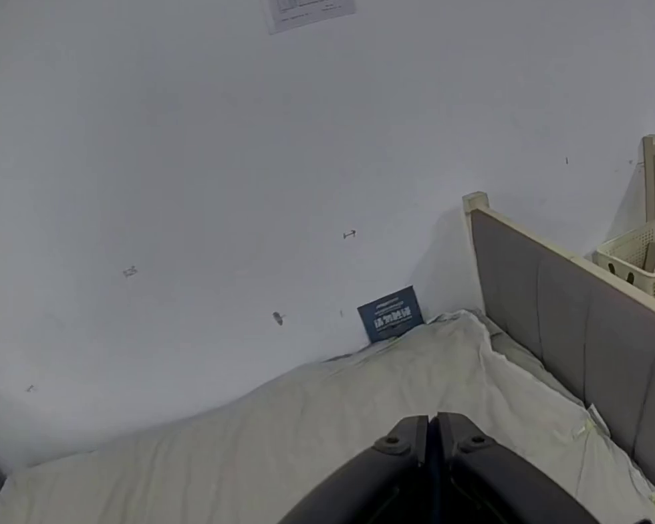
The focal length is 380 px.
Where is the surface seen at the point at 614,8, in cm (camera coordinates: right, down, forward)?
(89.0, -88.0, 82.1)

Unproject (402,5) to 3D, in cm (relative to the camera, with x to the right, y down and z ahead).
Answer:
(15.0, -65.6, 81.8)

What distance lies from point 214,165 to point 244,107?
0.513ft

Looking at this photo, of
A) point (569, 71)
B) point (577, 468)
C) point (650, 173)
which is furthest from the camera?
point (650, 173)

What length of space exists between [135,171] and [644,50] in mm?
1673

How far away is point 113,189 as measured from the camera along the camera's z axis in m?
0.907

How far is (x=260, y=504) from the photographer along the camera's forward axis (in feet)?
2.357

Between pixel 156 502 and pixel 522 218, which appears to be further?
pixel 522 218

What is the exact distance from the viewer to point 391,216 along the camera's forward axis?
3.333ft

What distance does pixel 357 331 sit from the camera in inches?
44.16

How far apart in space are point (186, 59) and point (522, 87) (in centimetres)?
91.4

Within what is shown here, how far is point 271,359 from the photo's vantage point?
112.1 centimetres

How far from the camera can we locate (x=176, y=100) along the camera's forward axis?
855 mm

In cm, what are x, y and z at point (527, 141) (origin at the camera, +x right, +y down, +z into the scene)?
(57.6, -36.5, 97.5)

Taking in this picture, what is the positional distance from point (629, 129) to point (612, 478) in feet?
3.872

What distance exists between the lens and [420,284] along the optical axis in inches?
43.14

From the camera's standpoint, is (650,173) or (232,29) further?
(650,173)

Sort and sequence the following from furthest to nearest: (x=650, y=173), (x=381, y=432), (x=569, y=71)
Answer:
(x=650, y=173) → (x=569, y=71) → (x=381, y=432)

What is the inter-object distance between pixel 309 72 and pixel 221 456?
0.972 meters

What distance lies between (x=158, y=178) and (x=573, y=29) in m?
1.267

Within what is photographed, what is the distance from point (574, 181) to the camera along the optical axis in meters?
1.034

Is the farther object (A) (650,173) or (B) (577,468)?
(A) (650,173)

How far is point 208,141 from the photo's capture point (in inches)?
35.45
